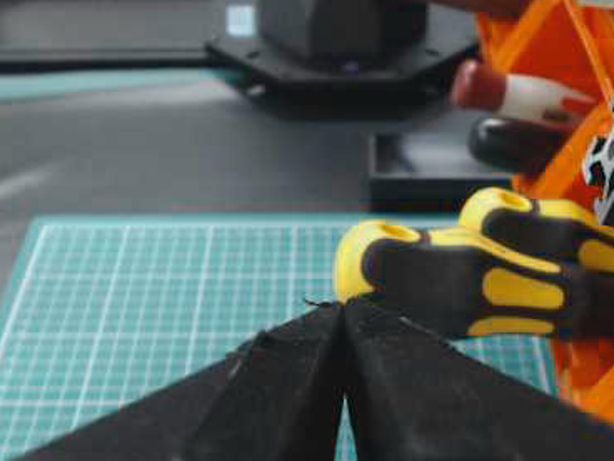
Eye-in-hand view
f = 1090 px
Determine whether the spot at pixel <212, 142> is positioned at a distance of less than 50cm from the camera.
no
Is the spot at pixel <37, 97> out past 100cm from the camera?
no
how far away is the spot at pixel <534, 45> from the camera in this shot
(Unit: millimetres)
roughly 423mm
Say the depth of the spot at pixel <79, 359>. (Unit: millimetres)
roughly 511mm
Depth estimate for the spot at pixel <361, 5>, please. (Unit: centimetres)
roughly 68.8cm
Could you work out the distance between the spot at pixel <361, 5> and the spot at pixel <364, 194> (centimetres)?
roughly 13.8cm
